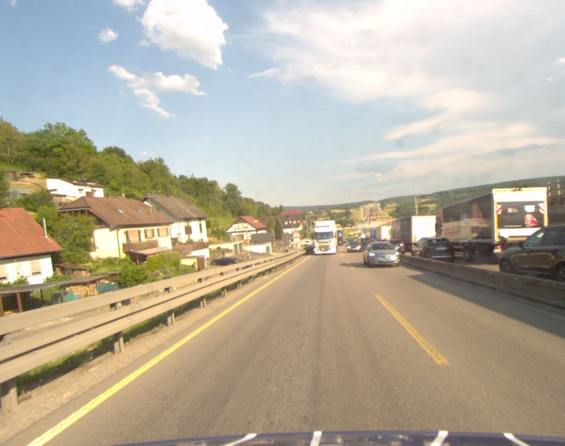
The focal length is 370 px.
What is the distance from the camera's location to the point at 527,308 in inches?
301

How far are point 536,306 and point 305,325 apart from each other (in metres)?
5.16

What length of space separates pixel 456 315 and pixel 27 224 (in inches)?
1644

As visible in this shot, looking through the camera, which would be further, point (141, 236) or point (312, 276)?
point (141, 236)

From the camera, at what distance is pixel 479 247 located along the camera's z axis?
755 inches

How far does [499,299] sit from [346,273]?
31.3 feet

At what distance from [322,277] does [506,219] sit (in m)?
9.35

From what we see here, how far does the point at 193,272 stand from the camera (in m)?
49.8

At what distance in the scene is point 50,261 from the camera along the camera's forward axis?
38.2 m

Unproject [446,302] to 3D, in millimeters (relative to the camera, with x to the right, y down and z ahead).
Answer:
(4182, 2004, 8889)

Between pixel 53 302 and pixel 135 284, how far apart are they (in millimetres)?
6526

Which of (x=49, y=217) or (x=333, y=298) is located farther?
(x=49, y=217)

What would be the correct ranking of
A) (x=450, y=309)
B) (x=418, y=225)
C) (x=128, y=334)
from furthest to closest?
1. (x=418, y=225)
2. (x=450, y=309)
3. (x=128, y=334)

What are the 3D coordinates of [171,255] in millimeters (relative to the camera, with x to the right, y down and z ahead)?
(-13679, 4209, 48532)

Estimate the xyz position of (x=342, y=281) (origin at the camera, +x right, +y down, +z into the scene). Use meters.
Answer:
(2.50, 2.40, 14.77)

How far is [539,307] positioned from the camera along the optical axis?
752 centimetres

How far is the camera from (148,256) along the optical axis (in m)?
50.8

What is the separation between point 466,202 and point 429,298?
1367 cm

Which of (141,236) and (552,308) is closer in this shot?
(552,308)

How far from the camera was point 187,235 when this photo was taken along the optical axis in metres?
74.8

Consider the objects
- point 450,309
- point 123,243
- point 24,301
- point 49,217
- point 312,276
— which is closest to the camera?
point 450,309

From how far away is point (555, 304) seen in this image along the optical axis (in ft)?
23.0

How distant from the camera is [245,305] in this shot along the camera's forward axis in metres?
10.1
